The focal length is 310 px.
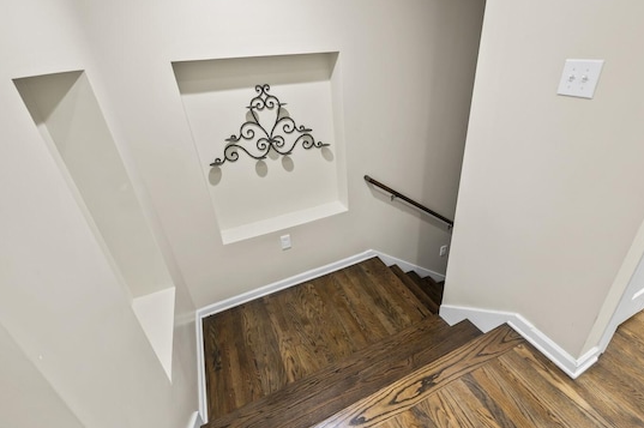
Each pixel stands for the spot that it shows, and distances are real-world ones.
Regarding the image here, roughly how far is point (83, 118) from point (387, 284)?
2.11 meters

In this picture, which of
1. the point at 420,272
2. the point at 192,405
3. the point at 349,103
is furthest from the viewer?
the point at 420,272

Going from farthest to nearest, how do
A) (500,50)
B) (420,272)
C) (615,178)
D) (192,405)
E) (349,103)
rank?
1. (420,272)
2. (349,103)
3. (192,405)
4. (500,50)
5. (615,178)

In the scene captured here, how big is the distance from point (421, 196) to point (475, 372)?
1.58 m

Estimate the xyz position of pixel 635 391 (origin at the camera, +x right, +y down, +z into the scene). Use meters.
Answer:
(1.26, 0.71, 1.17)

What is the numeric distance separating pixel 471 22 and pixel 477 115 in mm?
1218

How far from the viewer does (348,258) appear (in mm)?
2637

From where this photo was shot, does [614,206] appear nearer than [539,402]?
Yes

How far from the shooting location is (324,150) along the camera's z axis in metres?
2.24

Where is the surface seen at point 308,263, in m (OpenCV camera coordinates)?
(-0.09, 0.39, 2.50)

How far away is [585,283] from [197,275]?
210cm

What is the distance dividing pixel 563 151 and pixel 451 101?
144 cm

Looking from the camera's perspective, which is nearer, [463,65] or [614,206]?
[614,206]

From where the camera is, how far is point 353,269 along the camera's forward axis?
2.62 metres

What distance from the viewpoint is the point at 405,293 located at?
237cm

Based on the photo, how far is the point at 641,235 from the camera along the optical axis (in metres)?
0.93

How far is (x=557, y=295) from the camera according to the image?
4.11 ft

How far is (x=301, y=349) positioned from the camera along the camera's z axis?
2.02m

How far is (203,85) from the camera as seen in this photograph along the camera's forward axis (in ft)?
5.85

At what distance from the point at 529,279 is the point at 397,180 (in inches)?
50.0

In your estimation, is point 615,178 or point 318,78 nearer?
point 615,178

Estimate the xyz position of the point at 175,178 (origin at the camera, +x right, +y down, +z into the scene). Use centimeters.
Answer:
(-81, -21, 179)

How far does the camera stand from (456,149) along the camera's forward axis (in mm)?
2571
